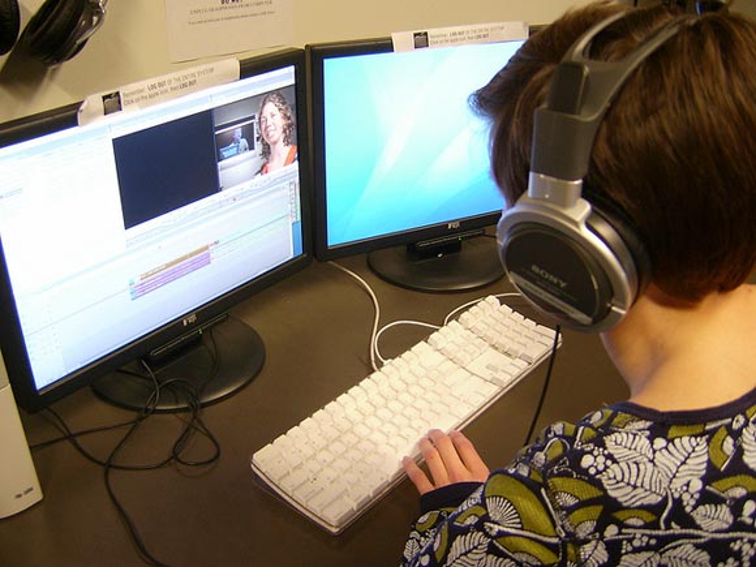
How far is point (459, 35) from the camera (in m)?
1.129
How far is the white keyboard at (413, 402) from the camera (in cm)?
97.3
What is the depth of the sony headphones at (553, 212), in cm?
59.2
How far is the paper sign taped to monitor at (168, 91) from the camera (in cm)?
85.4
